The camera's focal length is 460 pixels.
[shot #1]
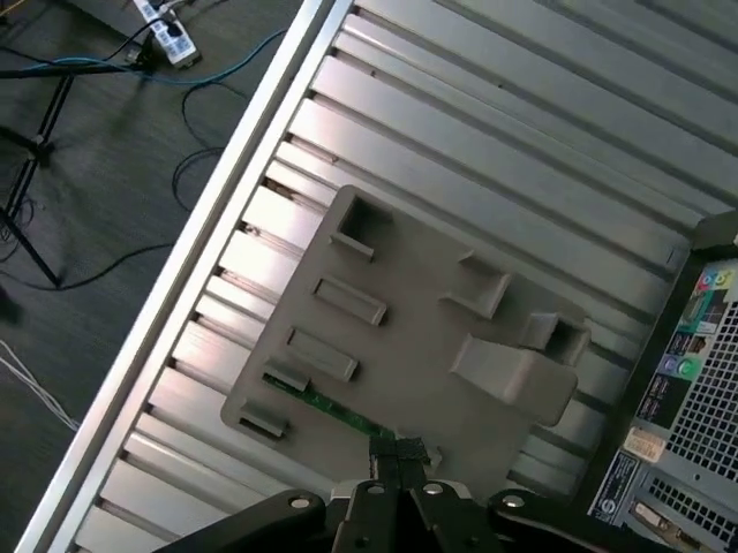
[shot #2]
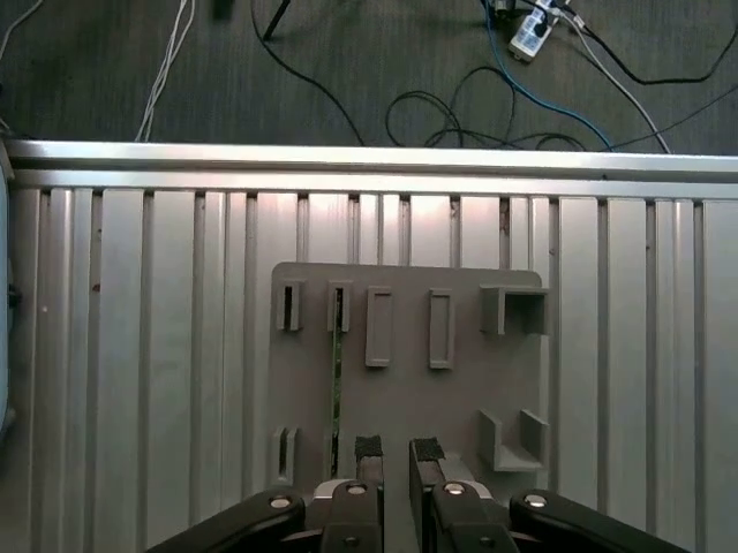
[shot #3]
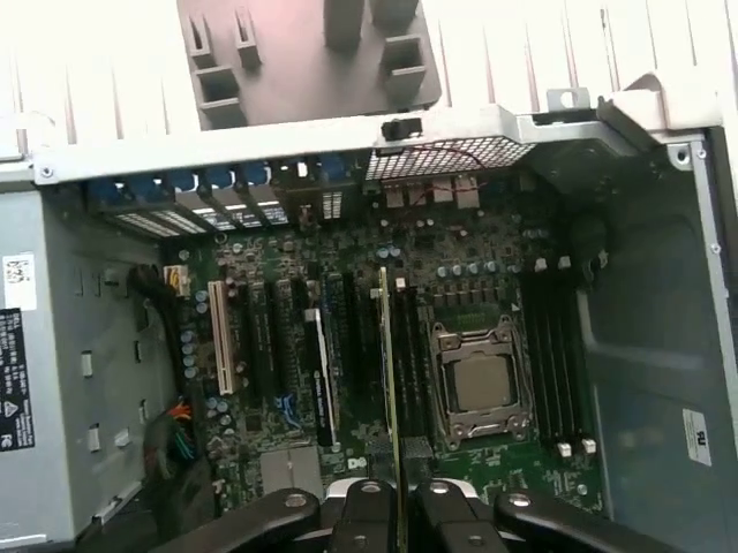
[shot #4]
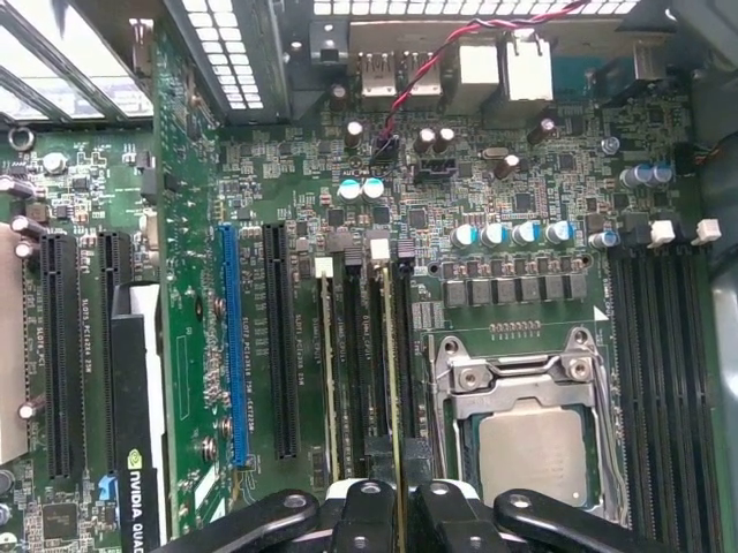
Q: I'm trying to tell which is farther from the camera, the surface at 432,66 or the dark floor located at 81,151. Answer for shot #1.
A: dark floor located at 81,151
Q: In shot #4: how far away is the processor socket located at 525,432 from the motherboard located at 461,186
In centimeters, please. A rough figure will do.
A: 10
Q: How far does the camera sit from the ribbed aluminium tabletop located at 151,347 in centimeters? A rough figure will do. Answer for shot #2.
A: 35
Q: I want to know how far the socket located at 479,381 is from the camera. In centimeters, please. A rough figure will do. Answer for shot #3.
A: 36
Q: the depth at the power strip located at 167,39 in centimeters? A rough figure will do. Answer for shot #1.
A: 118
